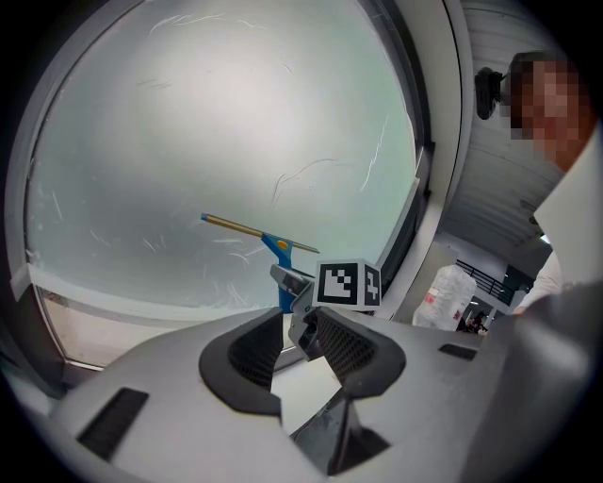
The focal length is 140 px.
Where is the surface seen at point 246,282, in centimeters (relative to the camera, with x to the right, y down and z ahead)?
(-13.7, 11.2, 34.5)

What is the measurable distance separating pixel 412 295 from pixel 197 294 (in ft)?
7.334

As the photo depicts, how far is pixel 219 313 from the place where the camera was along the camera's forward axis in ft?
1.059

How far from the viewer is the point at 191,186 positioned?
0.195 metres

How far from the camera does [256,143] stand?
0.233 meters

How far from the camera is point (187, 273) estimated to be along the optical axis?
23.9cm

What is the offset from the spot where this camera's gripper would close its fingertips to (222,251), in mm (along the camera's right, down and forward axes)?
(-168, -27, 166)

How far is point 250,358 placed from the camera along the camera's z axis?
6.7cm

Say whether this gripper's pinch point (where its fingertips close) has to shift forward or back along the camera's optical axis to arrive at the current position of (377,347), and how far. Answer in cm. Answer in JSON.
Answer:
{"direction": "back", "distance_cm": 5.6}

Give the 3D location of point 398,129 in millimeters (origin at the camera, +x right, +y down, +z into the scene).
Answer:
(529, -589, 562)

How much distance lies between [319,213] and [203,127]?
346mm

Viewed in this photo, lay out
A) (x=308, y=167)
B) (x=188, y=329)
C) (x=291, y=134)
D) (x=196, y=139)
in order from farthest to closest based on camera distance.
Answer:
1. (x=308, y=167)
2. (x=291, y=134)
3. (x=196, y=139)
4. (x=188, y=329)

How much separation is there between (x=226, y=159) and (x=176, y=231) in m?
0.153

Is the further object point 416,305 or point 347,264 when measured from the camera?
point 416,305

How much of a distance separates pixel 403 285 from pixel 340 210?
1876 millimetres

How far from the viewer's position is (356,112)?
349mm

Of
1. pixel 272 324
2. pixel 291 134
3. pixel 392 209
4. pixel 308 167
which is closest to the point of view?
pixel 272 324

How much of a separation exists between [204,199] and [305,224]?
257mm

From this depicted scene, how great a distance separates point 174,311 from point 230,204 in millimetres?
277

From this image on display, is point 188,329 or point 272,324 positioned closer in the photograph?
point 188,329

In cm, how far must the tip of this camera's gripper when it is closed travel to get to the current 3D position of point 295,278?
12.1

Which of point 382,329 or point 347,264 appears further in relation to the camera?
point 347,264

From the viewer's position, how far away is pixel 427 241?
5.211 ft

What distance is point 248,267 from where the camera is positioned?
0.332 metres

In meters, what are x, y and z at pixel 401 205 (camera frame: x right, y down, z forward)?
(0.853, -0.283, 1.025)

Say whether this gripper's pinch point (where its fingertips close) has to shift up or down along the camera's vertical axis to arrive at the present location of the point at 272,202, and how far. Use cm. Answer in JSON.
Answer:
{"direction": "up", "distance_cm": 13.5}

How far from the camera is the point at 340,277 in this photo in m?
0.177
